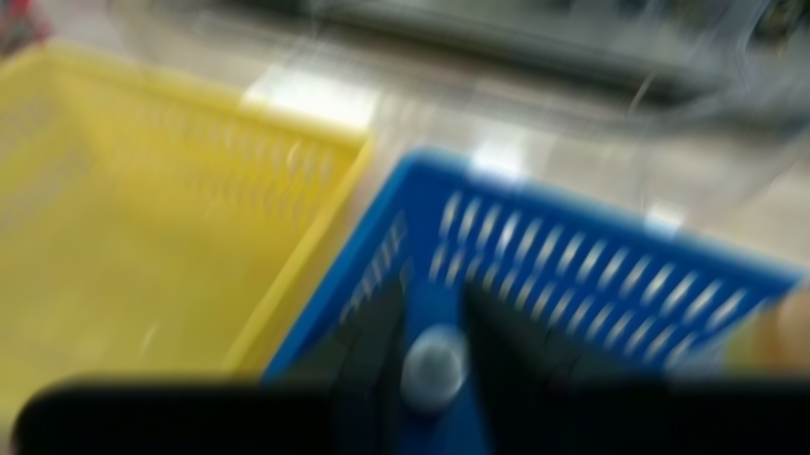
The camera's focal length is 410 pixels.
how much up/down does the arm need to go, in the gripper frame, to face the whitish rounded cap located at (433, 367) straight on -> down by 18 millimeters
